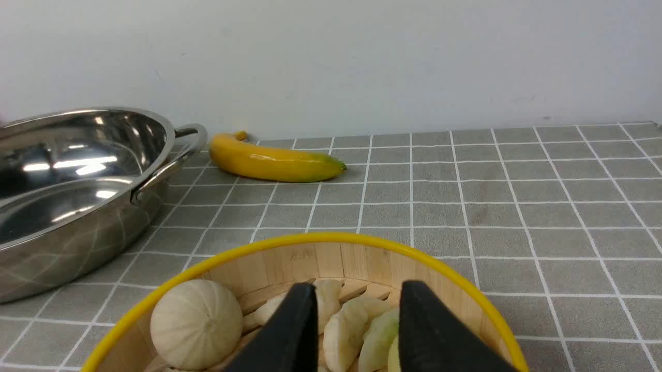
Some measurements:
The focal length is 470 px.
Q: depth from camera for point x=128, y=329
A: 27.2 cm
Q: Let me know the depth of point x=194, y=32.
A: 55.2 cm
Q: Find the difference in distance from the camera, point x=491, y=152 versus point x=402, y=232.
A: 10.5 cm
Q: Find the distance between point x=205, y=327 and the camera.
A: 26.8 cm
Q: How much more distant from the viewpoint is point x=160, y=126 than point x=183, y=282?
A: 20.2 cm
